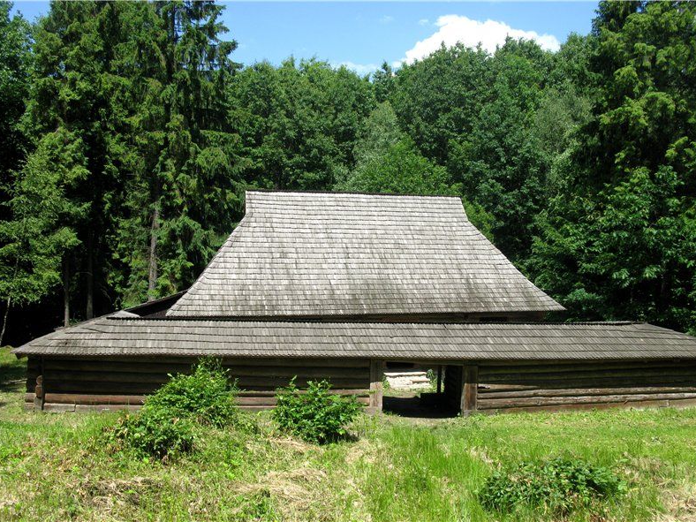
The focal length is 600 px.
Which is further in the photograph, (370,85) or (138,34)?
(370,85)

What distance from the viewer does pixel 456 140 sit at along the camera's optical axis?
41.7 metres

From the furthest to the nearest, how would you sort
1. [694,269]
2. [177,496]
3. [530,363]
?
[694,269]
[530,363]
[177,496]

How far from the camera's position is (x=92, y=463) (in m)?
8.64

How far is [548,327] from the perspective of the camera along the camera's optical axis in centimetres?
1560

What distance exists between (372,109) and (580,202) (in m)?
27.2

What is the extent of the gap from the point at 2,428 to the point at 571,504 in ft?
33.8

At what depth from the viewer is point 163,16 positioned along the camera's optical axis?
2604cm

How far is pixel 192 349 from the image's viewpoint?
540 inches

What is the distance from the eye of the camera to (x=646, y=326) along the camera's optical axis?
54.2ft

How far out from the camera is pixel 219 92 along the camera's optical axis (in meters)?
27.6

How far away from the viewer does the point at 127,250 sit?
97.2 ft

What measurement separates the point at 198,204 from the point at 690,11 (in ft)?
70.3

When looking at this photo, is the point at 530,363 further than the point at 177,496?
Yes

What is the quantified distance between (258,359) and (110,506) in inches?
260

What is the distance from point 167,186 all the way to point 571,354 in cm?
1921

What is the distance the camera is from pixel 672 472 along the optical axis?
9.19 m

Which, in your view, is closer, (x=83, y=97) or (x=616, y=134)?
(x=616, y=134)

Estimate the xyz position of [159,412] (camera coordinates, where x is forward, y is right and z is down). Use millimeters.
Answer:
(9645, -3043, 2451)

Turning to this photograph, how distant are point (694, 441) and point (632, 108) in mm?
14362

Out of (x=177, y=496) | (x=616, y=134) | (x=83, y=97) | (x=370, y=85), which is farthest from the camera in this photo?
(x=370, y=85)

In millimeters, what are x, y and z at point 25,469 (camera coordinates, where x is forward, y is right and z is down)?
(8382, -4525, 2922)

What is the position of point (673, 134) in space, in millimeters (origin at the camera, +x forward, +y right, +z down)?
(22685, 12367, -4799)
